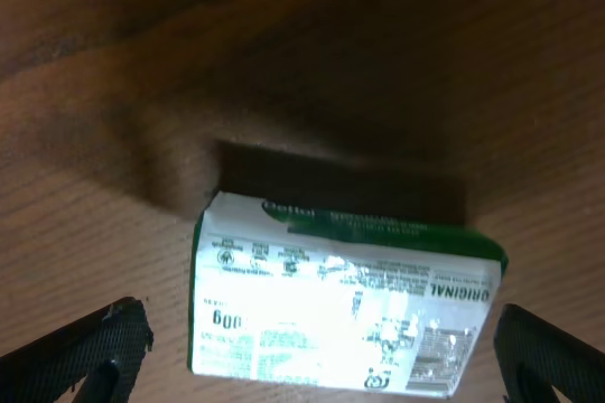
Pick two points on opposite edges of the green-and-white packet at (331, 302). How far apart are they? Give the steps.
Actual span ≈ 8.5 cm
Edges: (192, 280), (482, 326)
Apparent span = √((482 − 192)² + (326 − 280)²) = 294 px
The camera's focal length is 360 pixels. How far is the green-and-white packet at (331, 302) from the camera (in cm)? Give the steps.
Distance from the camera = focal length × actual span ÷ apparent span = 360 × 8.5 ÷ 294 = 10.4 cm
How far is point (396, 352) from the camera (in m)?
0.11
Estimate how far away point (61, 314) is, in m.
0.14
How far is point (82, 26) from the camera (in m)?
0.10
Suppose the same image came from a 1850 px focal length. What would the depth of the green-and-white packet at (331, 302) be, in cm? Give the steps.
Distance from the camera = focal length × actual span ÷ apparent span = 1850 × 8.5 ÷ 294 = 53.5 cm
